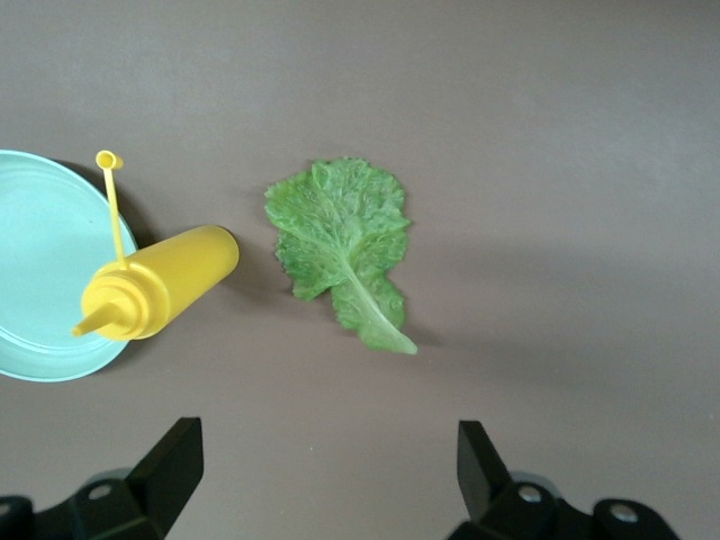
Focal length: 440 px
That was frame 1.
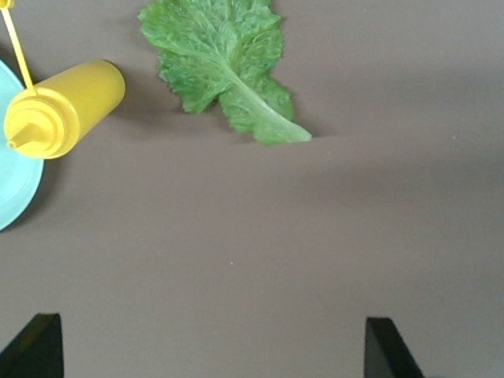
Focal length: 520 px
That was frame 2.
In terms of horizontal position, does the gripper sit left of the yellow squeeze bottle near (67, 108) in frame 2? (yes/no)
no
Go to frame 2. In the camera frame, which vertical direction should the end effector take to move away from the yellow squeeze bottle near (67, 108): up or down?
down
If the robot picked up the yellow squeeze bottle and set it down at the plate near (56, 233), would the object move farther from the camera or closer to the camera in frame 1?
farther
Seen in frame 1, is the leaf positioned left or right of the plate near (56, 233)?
right
